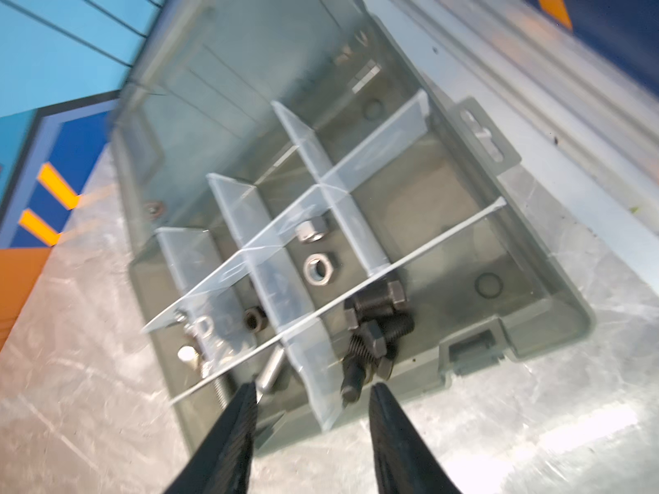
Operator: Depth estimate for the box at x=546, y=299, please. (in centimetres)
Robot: I'd say 17.1cm.
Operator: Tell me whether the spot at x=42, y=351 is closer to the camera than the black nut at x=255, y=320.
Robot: No.
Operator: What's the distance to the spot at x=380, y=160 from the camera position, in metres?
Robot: Approximately 0.195m.
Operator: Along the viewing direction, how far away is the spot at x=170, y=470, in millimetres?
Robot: Its depth is about 323mm.
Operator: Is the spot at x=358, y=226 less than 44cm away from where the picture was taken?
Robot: Yes.
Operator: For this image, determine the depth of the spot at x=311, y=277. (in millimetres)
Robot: Close to 223mm.
